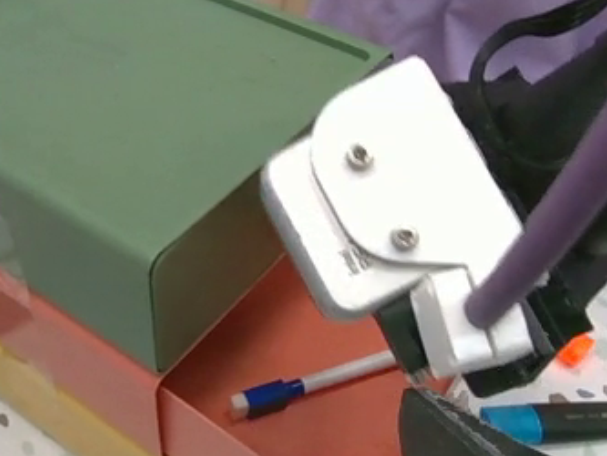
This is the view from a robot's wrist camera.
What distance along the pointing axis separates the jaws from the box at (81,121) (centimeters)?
17.6 cm
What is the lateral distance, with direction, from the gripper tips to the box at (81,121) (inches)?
left: 2.2 in
